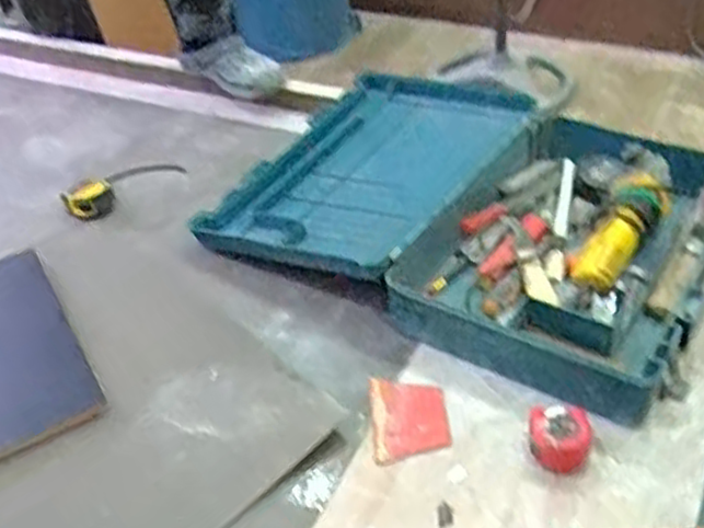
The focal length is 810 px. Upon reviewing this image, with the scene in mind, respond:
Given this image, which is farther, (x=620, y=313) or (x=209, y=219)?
(x=209, y=219)

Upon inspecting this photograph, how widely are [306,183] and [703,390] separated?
2.073 feet

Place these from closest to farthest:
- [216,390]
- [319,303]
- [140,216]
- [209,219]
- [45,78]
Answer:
1. [216,390]
2. [319,303]
3. [209,219]
4. [140,216]
5. [45,78]

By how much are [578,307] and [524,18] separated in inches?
64.28

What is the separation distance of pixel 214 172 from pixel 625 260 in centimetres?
68.7

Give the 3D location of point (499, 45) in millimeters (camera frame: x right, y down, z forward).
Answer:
(434, -641, 2362)

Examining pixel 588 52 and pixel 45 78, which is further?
pixel 588 52

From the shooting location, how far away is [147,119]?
4.906ft

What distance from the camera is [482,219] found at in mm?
1149

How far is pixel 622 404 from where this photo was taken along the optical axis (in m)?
0.886

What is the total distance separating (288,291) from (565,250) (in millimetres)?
389

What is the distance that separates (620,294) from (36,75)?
3.850ft

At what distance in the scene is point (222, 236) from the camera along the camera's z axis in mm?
1173

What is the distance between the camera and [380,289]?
101.5 centimetres

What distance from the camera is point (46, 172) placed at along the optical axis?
1340 mm

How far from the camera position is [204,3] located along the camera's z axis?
1568 millimetres

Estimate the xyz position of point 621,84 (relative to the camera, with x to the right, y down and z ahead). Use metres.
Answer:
(0.761, -0.506, 2.264)

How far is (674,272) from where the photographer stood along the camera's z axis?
1041mm

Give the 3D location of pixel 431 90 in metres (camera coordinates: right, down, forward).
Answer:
(0.142, -0.308, 1.429)

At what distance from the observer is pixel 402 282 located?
1017 mm

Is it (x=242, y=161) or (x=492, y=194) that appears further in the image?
(x=242, y=161)

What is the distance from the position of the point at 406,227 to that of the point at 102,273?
1.559 feet

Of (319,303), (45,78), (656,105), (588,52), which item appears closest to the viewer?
(319,303)
